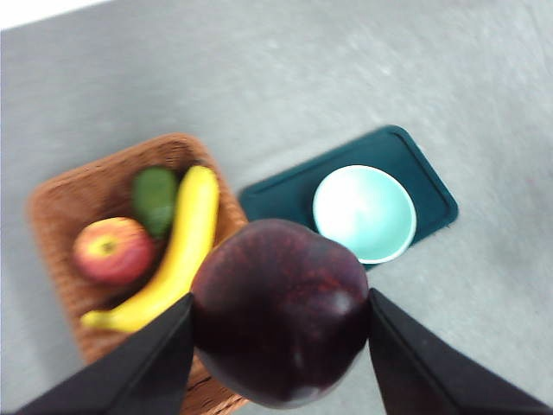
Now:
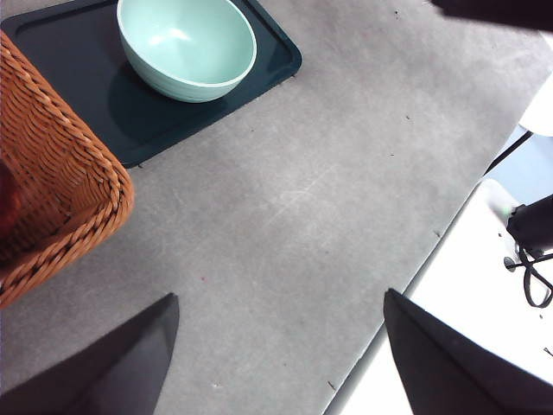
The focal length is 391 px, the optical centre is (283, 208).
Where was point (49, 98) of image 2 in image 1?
hidden
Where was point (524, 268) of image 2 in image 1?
out of view
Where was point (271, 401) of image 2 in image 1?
out of view
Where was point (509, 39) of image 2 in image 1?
out of view
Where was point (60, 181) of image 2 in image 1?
hidden
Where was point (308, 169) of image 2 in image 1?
[446, 319]
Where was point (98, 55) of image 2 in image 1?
[297, 215]
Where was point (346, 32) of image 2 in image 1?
[510, 179]
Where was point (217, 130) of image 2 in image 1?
[372, 278]
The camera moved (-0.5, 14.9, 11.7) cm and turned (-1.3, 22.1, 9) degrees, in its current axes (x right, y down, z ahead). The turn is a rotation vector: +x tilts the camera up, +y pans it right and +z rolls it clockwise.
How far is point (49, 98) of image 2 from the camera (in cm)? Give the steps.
In image 1: hidden, so can't triangulate
Depth by eye ≈ 26.2 cm
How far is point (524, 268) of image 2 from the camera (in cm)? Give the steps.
In image 1: out of view, so can't triangulate
Depth by eye ≈ 48.9 cm
